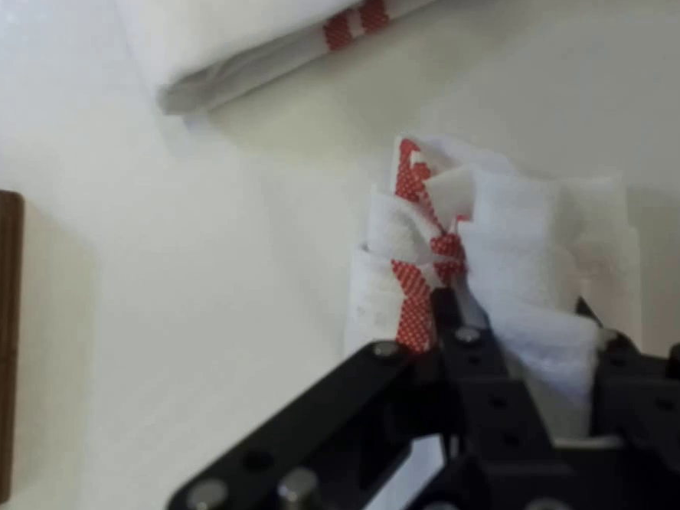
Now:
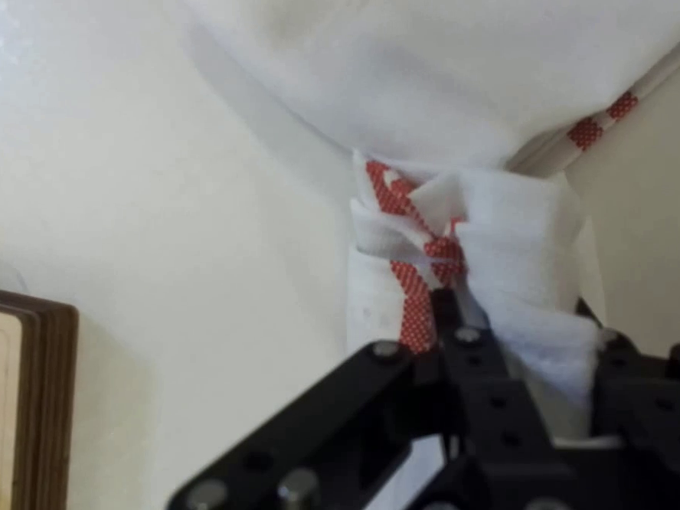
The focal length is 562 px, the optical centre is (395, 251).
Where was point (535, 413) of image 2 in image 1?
on the gripper
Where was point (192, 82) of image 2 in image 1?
out of view
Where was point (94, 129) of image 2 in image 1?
[37, 6]
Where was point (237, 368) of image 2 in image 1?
[181, 249]
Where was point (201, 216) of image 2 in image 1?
[144, 91]
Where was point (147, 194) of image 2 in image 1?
[90, 72]
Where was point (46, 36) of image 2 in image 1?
out of view
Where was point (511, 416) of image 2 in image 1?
on the gripper
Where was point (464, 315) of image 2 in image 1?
on the gripper
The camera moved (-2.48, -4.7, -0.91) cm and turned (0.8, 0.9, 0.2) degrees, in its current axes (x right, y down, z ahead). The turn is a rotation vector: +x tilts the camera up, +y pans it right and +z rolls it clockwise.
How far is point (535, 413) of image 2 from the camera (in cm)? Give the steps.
Same point in image 1: it moves with the camera, so can't triangulate
Depth by eye ≈ 9.6 cm
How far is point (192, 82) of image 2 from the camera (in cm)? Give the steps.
Same point in image 1: out of view, so can't triangulate
Depth by eye ≈ 23.7 cm
